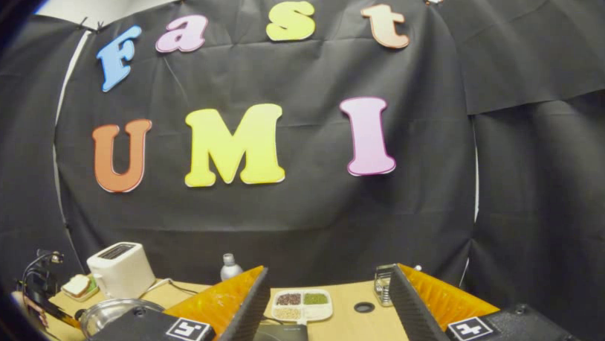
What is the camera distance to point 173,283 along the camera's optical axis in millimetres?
685

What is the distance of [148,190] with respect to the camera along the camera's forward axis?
79.7 centimetres

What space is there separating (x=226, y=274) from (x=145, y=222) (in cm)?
51.8

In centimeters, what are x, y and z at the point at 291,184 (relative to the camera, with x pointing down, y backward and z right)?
(5.3, -82.4, -3.7)

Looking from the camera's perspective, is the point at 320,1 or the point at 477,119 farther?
the point at 320,1

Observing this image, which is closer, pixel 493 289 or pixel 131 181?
pixel 493 289

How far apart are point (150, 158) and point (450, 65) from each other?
1.279 meters

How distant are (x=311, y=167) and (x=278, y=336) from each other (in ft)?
1.959

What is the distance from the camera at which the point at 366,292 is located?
0.607 m

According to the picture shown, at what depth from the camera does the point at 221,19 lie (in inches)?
32.13

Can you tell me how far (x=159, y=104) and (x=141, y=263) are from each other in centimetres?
67.1

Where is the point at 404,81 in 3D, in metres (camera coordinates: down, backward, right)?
(-0.384, -0.786, 0.374)

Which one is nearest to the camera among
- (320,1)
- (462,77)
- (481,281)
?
(481,281)

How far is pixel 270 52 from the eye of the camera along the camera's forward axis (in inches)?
33.07

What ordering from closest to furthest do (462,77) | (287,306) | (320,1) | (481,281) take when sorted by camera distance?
(287,306)
(481,281)
(462,77)
(320,1)

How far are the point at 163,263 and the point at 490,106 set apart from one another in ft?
4.722

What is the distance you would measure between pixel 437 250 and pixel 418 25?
1.117m

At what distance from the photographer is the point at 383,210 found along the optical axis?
805 mm

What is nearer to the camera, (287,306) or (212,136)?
(287,306)

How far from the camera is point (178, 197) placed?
814mm

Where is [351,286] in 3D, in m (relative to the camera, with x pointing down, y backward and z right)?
(0.407, -0.655, 0.144)

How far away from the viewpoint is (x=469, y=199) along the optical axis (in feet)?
2.492

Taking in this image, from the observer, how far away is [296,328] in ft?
1.345
